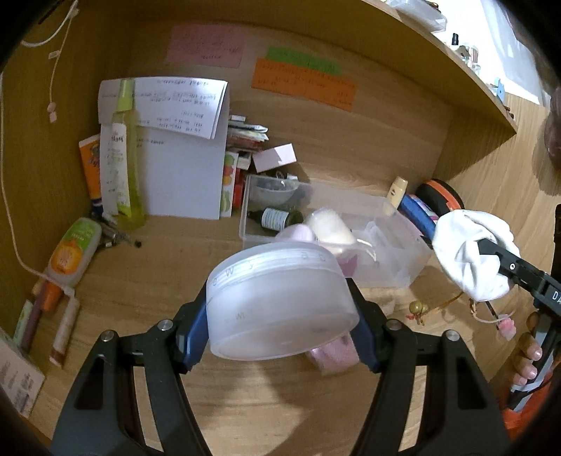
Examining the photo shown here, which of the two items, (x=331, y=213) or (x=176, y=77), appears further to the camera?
(x=331, y=213)

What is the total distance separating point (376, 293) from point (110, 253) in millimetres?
373

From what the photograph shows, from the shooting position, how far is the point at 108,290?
18.2 cm

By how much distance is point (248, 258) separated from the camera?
0.247 ft

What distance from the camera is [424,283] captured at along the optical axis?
0.307 m

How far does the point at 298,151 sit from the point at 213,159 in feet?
0.665

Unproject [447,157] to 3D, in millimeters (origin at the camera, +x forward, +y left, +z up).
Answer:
(440, -464, 193)

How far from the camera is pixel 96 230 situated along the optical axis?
0.216 metres

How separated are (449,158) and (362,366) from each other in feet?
1.853

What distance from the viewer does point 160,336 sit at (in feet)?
0.204

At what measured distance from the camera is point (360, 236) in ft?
1.276

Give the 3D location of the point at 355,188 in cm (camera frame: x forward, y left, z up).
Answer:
(49.7, -18.3, 9.3)

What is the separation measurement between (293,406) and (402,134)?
556mm

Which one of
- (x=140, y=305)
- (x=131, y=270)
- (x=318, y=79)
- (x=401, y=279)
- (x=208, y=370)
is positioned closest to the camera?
(x=208, y=370)

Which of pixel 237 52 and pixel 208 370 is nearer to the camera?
pixel 208 370

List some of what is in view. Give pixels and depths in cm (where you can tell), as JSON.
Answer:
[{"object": "green bottle", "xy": [122, 161], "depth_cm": 21.8}, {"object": "round frosted plastic jar", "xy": [280, 301], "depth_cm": 6.3}, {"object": "dark bottle", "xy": [273, 218], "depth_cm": 30.6}, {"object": "pink bag", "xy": [333, 354], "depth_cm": 15.3}, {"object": "clear plastic bin", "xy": [396, 245]}]

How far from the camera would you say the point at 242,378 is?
0.505 feet

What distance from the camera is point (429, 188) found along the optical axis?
0.445 m
